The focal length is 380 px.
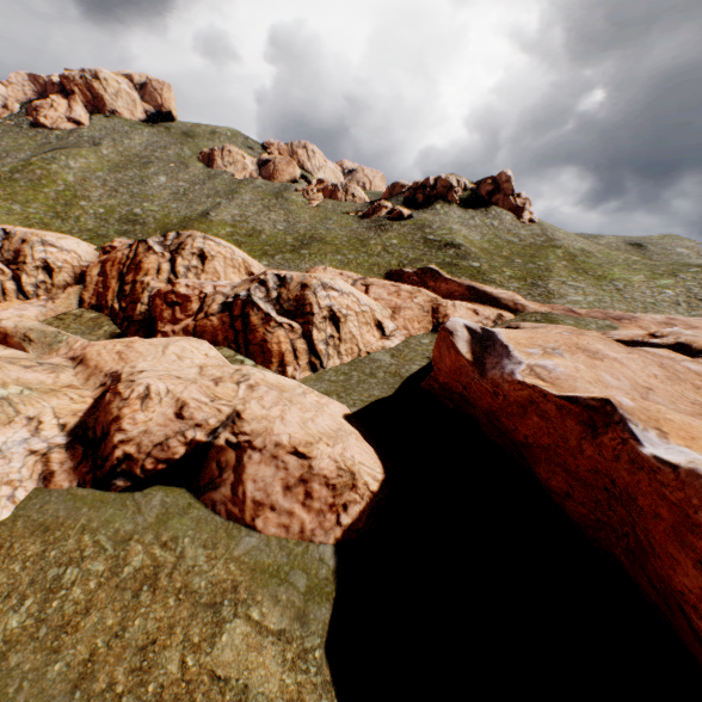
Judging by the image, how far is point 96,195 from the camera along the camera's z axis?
67588mm

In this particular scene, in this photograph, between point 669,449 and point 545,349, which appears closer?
point 669,449

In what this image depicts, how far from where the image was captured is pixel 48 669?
35.9ft

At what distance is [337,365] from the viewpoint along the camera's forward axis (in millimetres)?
28551

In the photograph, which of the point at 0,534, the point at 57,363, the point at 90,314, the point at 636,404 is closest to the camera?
the point at 636,404

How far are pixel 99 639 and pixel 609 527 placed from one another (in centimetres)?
1714

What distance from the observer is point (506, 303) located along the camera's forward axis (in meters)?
37.0

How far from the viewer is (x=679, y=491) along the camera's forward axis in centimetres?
895

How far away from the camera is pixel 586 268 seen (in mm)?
49780

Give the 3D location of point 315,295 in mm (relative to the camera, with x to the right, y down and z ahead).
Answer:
(-2723, -4242, 29151)

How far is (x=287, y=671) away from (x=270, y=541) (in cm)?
457

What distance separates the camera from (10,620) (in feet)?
39.4

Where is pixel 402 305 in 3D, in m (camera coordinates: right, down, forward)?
(4.68, -4.18, 34.92)

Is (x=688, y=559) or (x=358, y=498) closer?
(x=688, y=559)

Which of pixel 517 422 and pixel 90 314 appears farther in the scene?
pixel 90 314

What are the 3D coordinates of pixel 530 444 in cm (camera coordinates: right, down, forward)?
(743, 389, 1601)

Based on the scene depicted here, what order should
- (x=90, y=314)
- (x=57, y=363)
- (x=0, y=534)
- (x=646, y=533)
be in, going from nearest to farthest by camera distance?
(x=646, y=533) < (x=0, y=534) < (x=57, y=363) < (x=90, y=314)

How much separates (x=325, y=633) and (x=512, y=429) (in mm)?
10589

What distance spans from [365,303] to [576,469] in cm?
2070

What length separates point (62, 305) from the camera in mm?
34698

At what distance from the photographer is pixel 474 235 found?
62341mm

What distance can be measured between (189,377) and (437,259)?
40606 millimetres

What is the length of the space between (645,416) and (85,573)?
19195 millimetres
